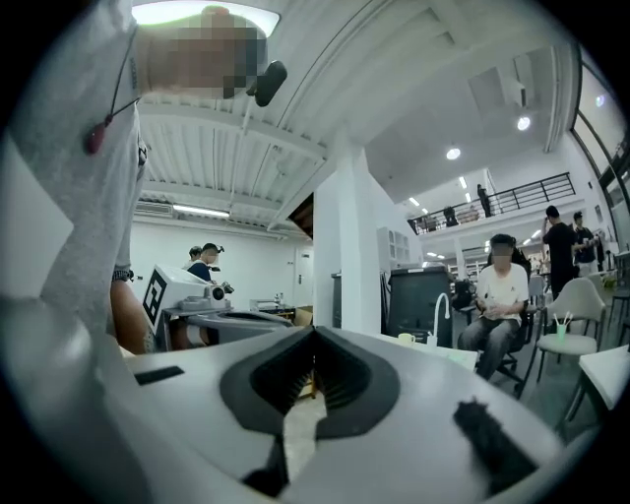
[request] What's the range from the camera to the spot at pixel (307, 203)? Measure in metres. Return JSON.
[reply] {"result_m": 2.859}
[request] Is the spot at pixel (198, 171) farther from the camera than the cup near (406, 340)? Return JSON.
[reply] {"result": true}
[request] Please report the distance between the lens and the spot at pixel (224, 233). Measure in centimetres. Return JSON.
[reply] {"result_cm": 361.5}
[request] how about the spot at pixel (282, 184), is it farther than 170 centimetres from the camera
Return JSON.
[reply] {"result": true}
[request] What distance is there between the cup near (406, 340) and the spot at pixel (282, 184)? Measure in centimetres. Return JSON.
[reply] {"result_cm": 272.9}
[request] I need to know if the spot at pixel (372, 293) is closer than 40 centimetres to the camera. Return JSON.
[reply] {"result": false}
